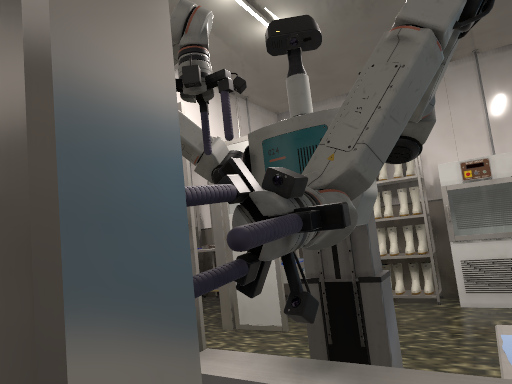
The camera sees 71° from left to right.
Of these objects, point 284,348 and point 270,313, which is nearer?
point 284,348

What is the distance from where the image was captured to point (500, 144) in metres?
4.050

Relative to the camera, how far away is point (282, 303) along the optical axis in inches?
141.48

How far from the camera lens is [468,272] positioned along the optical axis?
377.0 cm

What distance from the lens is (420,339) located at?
117.08 inches

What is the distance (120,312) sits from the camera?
0.109 metres

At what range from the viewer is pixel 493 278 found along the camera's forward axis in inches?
143.81

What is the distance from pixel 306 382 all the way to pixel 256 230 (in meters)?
0.291

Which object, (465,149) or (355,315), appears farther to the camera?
(465,149)

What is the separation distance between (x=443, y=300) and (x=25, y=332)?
15.811 ft

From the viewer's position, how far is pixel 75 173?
0.338ft

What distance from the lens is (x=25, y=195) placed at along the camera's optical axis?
0.097 metres

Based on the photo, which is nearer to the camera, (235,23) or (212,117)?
(235,23)

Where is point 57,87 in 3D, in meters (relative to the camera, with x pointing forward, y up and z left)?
(0.102, 0.030, 0.057)

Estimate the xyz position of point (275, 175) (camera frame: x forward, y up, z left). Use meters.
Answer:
(0.335, 0.015, -0.018)

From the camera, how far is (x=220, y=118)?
169.15 inches

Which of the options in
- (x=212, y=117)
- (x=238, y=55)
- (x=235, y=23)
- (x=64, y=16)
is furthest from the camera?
(x=212, y=117)

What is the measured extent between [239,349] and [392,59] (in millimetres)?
3207

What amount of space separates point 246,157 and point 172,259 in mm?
897

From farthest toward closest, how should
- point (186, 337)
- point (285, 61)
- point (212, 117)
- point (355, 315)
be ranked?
point (212, 117) > point (285, 61) > point (355, 315) > point (186, 337)

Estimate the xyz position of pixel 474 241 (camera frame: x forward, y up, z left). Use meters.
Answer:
(3.751, -0.519, -2.289)

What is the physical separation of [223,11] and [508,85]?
3.319 metres

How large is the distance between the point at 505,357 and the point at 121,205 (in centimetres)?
174.5
